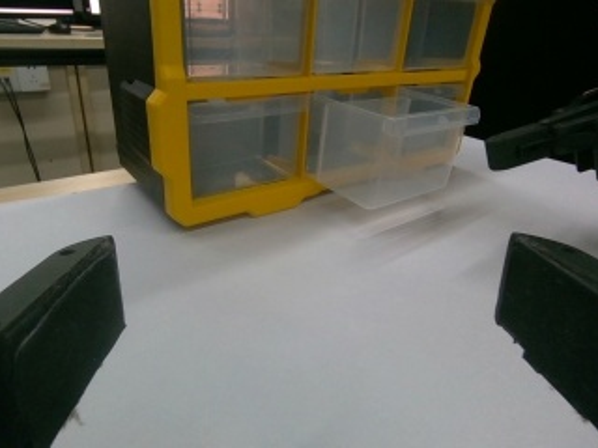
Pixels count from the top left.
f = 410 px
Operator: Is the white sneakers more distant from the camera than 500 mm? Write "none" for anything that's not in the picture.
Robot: none
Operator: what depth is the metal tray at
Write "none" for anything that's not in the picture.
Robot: none
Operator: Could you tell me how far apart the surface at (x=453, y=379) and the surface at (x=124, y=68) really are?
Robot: about 338 mm
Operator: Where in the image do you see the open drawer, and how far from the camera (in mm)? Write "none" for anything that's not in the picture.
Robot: (x=391, y=140), 321 mm
